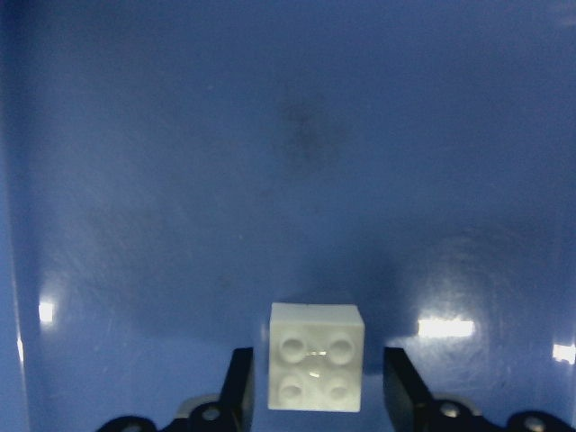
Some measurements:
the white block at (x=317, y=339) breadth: 3 cm
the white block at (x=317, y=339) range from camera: 14 cm
